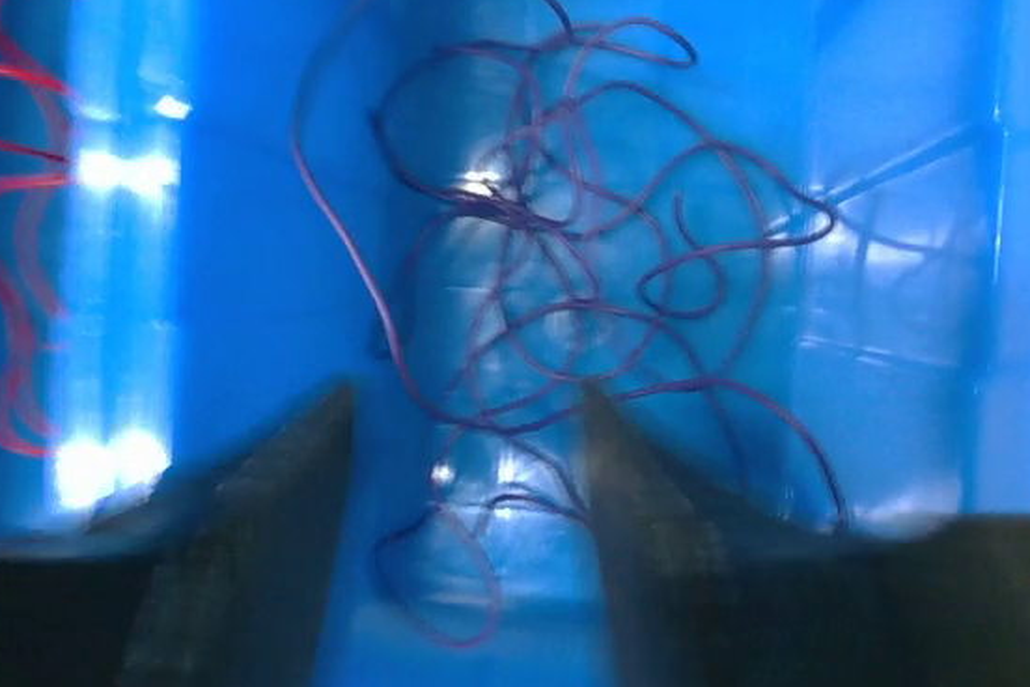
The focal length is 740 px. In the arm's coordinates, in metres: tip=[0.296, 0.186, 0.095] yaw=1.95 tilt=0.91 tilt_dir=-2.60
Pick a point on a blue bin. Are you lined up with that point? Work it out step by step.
Blue bin: at (876, 6)
Where the gripper would land if lowered straight down: (532, 366)
Offset right in the picture ~ 0.085 m
Offset up in the picture ~ 0.083 m
Picture right, in the arm's axes = (cos(yaw), sin(yaw)) = (cos(1.95), sin(1.95)) = (-0.370, 0.929)
Picture up, in the arm's axes = (-sin(yaw), cos(yaw)) = (-0.929, -0.370)
Move = offset right * picture right + offset up * picture up = 0.085 * (-0.370, 0.929) + 0.083 * (-0.929, -0.370) = (-0.109, 0.048) m
Goal = tip + move = (0.296, 0.186) + (-0.109, 0.048) = (0.187, 0.234) m
Length of the move = sqrt((-0.109)**2 + 0.048**2) = 0.119 m
Lined up (within 0.02 m)? 0.119 >= 0.02, so no
